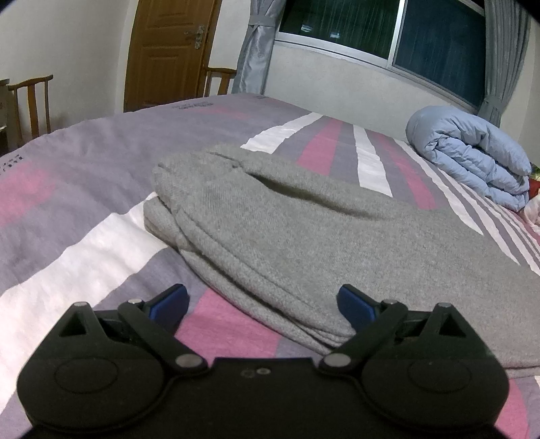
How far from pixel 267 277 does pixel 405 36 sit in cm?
192.6

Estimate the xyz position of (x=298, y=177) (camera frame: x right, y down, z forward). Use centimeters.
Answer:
(3.1, -4.8, 22.4)

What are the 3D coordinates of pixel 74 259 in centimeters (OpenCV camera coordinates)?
(-12.6, 2.0, 13.1)

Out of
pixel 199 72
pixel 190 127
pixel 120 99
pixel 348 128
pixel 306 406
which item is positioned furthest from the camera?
pixel 120 99

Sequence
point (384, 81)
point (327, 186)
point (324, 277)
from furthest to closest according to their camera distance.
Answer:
point (384, 81) → point (327, 186) → point (324, 277)

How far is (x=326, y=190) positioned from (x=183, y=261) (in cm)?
13.9

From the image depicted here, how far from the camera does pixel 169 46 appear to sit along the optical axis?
4.744 feet

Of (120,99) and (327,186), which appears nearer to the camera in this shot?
(327,186)

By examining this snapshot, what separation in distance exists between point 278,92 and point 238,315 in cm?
170.1

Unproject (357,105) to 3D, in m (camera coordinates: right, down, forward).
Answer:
(0.614, -0.818, 1.429)

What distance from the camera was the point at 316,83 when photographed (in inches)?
56.31

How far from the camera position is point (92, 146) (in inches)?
11.21

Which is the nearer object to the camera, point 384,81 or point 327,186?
point 327,186

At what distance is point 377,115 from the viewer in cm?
142.1

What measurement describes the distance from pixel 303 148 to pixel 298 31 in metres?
1.493

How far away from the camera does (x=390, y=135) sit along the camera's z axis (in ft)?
4.775

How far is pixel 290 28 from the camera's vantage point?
131.2cm

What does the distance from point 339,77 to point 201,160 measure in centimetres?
160.0

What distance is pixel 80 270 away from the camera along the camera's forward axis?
12.6cm

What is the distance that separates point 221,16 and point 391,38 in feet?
3.902

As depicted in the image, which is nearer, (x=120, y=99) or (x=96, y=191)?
(x=96, y=191)

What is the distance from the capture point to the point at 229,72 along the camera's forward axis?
1461 mm

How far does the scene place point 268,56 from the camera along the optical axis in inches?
53.28
